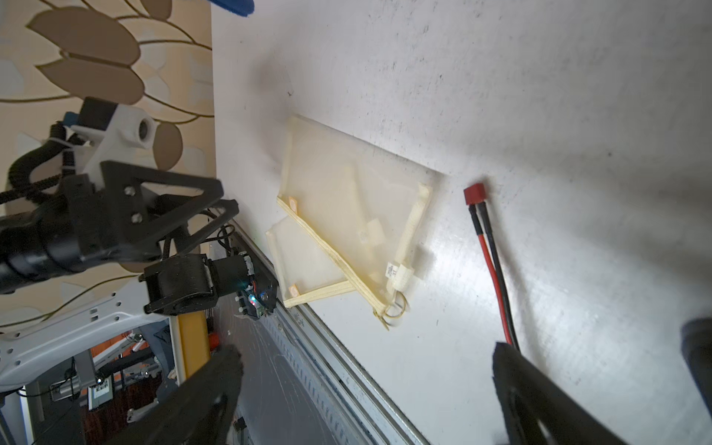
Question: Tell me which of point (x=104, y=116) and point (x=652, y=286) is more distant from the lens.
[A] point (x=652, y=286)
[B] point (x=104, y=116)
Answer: B

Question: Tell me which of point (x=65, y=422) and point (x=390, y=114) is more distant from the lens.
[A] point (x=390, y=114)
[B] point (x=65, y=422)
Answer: B

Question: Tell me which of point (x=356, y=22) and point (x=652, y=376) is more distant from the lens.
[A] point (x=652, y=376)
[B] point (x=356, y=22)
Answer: B

